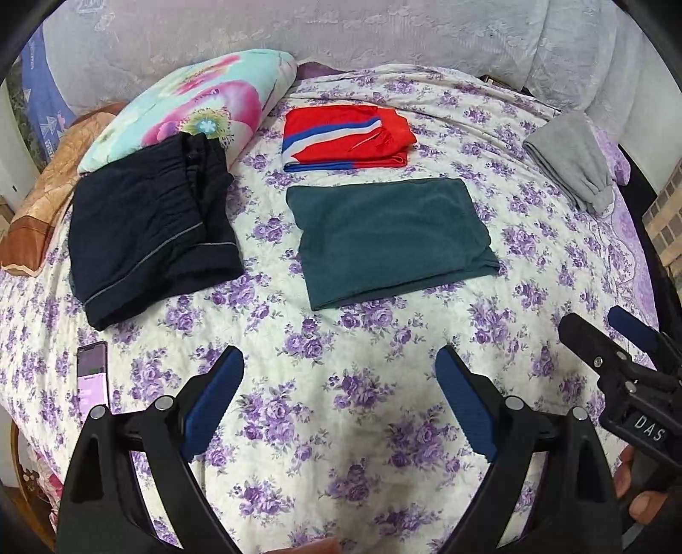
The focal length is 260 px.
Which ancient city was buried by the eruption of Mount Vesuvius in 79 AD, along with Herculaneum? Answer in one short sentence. Pompeii was buried by that eruption.
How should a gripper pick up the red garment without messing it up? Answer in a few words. Grip all the folded layers together
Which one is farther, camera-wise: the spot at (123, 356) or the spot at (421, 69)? the spot at (421, 69)
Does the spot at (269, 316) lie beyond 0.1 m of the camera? yes
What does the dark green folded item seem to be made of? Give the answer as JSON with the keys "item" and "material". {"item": "dark green folded item", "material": "fabric"}
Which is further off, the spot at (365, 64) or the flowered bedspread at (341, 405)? the spot at (365, 64)
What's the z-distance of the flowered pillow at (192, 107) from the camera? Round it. 0.31 m
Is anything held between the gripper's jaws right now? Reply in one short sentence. No, the jaws are open and holding nothing.
